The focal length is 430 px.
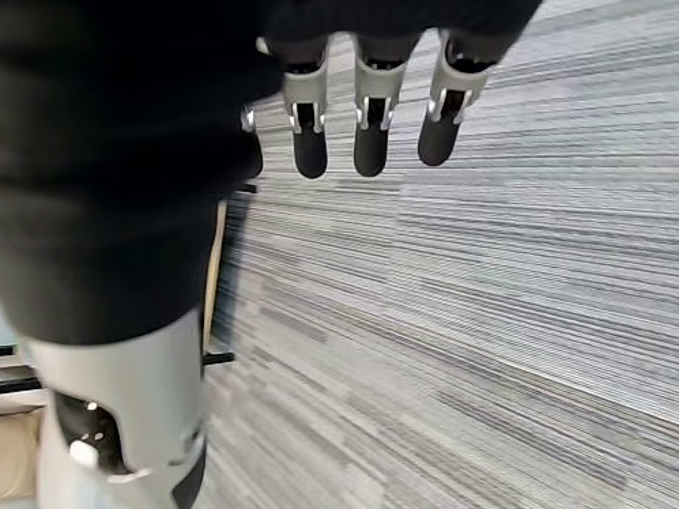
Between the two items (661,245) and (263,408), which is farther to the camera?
(263,408)

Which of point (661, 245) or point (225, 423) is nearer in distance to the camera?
point (661, 245)

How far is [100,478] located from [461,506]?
31.53 inches

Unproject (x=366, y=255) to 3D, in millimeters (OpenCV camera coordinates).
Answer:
(56, 0, 919)

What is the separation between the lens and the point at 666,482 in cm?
55.5

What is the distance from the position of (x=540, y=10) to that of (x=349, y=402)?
2.577ft

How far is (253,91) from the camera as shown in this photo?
0.197 ft

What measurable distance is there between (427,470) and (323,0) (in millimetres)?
848

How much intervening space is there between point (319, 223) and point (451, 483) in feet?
1.948

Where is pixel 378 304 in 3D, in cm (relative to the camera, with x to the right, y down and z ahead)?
(7.9, 10.1, 88.9)

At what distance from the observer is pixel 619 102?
2.036 ft

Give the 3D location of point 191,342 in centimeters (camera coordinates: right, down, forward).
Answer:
(-2.5, 1.5, 6.9)

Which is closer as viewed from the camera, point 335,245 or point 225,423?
point 335,245

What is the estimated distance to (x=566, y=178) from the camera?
66.0 centimetres

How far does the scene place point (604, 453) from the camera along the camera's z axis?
603mm

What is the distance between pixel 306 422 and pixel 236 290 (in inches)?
18.34

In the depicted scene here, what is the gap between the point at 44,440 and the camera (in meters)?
1.385

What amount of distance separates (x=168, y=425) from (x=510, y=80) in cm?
78.5

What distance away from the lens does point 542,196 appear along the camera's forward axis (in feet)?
2.237

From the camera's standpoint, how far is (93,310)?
0.177 feet

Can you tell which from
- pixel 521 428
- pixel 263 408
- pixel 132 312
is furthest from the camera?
pixel 263 408

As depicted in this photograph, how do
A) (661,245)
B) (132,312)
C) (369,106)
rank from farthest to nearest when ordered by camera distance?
(661,245) → (369,106) → (132,312)

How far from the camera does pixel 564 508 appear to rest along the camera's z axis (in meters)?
0.630
